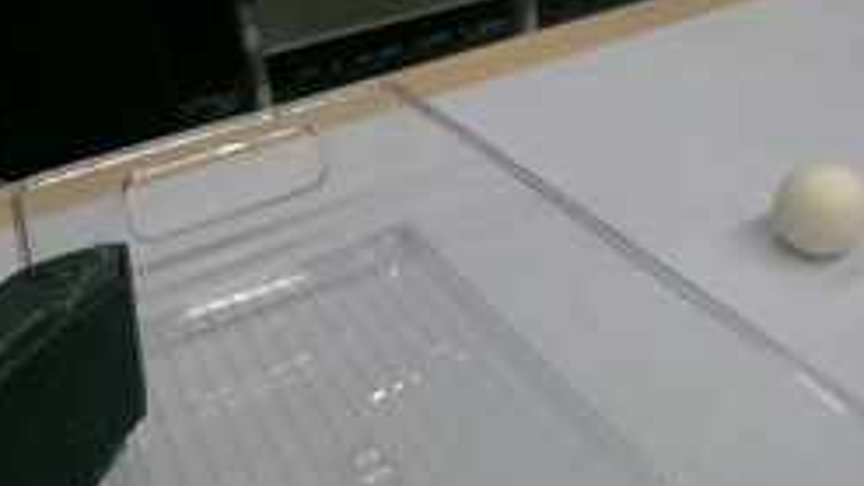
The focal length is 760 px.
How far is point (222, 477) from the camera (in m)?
0.26
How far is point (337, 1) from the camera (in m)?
1.82
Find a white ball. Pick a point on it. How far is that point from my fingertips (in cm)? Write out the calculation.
Where the fingertips would meet: at (509, 271), depth ≈ 11.4 cm
White ball: at (823, 197), depth ≈ 31.4 cm
Forward = object depth − fingertip depth = 31.4 − 11.4 = 20.0 cm
Right of the fingertips ≈ 14.8 cm
Down from the fingertips ≈ -1.7 cm
Total distance = √(forward² + right² + down²) = √(20.0² + 14.8² + (-1.7)²) = 24.9 cm
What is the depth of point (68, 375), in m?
0.07
